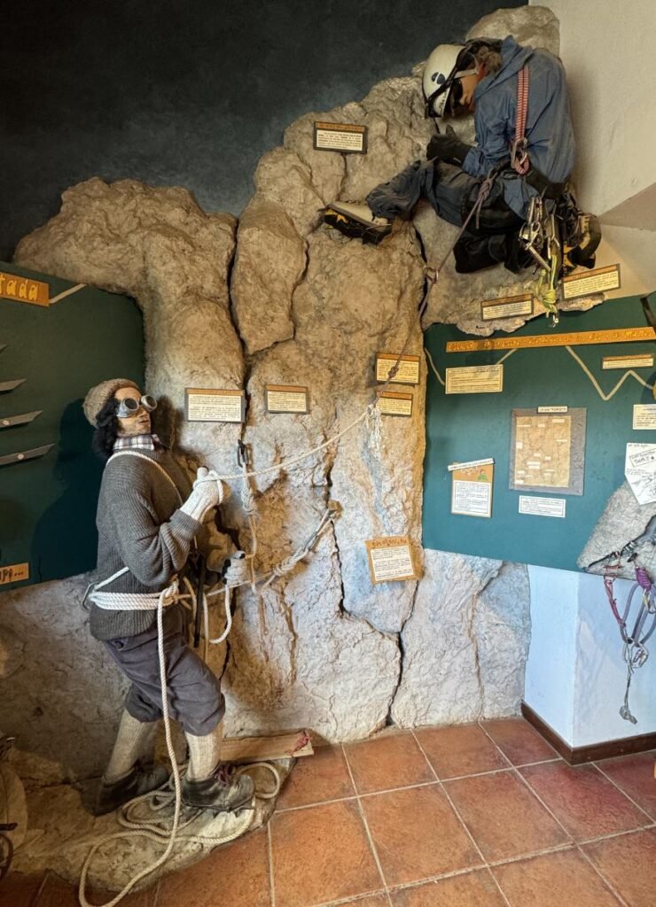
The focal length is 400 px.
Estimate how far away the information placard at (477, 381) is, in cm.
200.4
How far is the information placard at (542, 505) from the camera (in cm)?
188.1
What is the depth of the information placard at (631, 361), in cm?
167.0
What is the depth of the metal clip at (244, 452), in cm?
187.1
